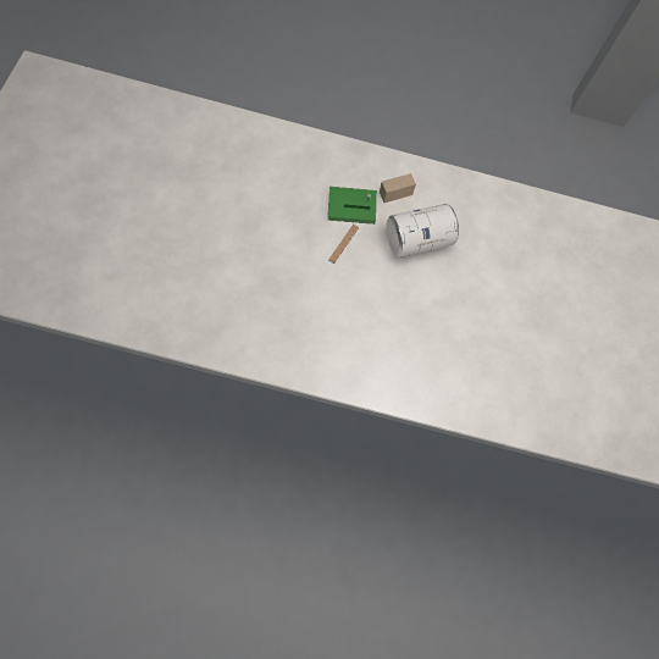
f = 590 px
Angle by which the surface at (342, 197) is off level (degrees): 0
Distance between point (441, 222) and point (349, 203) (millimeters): 175
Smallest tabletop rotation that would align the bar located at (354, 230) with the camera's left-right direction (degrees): 59
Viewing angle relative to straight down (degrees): 20
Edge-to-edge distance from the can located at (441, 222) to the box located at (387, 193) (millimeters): 51
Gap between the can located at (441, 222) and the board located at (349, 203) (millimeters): 25
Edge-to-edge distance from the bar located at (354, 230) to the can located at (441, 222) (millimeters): 50
